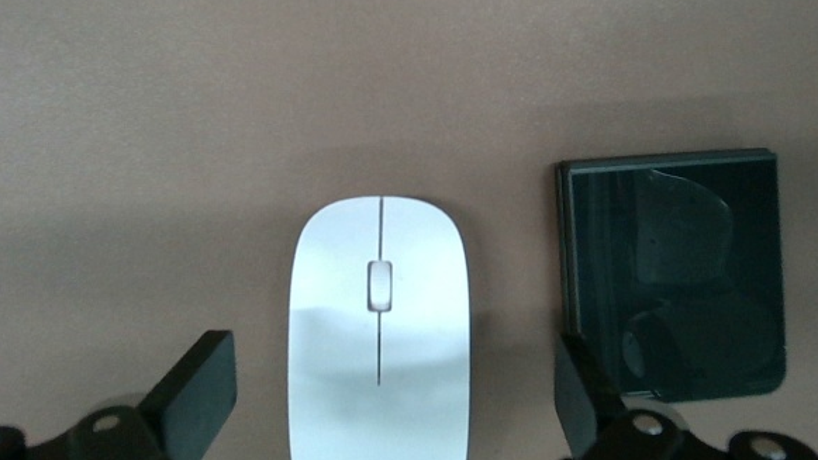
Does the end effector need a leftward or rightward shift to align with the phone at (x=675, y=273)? That's right.
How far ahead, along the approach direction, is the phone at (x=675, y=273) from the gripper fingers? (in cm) The phone at (x=675, y=273) is 1.8cm ahead.
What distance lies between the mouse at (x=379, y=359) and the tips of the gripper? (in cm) I estimate 0.5cm.
